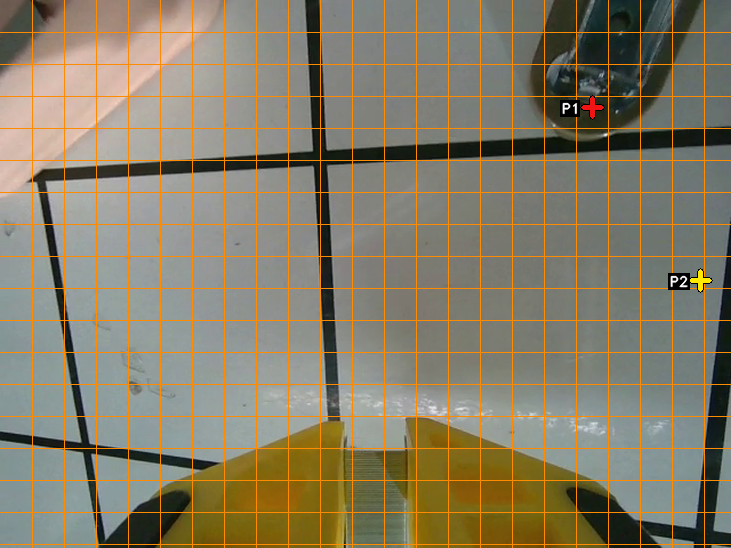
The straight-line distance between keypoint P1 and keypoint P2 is 4.9 cm.
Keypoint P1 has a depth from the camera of 9.7 cm.
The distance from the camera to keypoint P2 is 10.5 cm.
